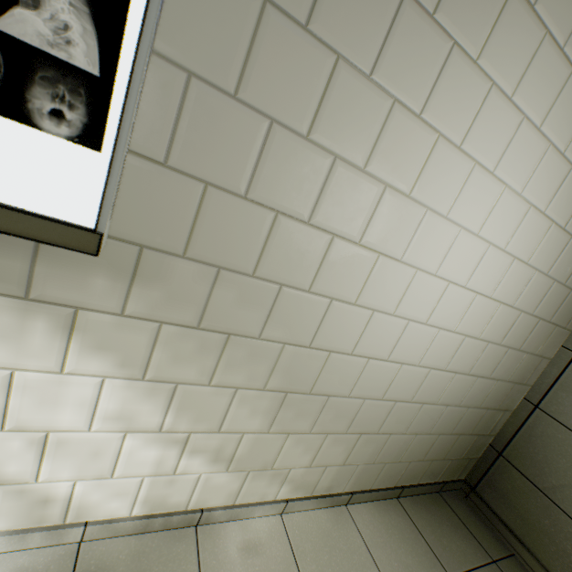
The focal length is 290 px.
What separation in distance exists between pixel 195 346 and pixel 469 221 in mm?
1328

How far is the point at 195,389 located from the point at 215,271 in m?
0.51

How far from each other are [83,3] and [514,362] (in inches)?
107

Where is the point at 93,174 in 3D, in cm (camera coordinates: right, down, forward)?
(-47, -27, 71)

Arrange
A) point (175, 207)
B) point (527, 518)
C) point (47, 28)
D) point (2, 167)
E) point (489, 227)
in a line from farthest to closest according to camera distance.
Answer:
point (527, 518)
point (489, 227)
point (175, 207)
point (2, 167)
point (47, 28)

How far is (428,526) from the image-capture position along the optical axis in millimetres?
2046

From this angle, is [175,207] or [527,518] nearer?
[175,207]

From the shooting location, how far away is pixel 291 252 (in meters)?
1.10

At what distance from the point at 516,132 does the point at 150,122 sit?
145 centimetres

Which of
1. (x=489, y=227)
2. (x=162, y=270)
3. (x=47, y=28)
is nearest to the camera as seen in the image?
(x=47, y=28)

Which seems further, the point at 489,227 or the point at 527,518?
the point at 527,518

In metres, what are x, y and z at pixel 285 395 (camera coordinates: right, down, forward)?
(0.00, 0.51, 1.38)

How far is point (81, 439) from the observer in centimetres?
109

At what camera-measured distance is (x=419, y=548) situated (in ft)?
6.12

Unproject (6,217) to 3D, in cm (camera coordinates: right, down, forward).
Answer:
(-64, -16, 67)

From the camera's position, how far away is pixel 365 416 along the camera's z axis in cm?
167

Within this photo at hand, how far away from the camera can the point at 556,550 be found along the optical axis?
197 centimetres

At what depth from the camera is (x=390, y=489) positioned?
6.87 ft

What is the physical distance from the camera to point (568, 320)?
6.84ft

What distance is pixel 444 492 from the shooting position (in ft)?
7.99

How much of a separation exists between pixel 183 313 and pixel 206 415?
1.66 feet

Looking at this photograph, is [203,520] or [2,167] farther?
[203,520]

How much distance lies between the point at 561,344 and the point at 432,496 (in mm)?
1539
